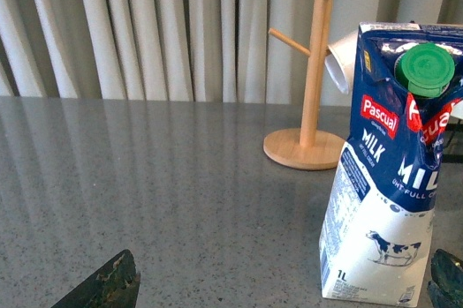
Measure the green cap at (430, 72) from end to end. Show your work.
Actual span: about 3.0 cm
Edge pixels: (403, 54), (447, 84)
Span in the image = sqrt((447 - 403)^2 + (84 - 54)^2) = 53 px
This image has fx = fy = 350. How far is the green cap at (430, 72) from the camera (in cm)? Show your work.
Distance from the camera = focal length * actual span / span in the image = 350 * 3.0 / 53 = 19.8 cm
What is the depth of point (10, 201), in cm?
39.1
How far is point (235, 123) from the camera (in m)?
0.64
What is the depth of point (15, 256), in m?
0.32
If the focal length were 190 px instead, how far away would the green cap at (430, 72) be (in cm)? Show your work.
Distance from the camera = focal length * actual span / span in the image = 190 * 3.0 / 53 = 10.8 cm
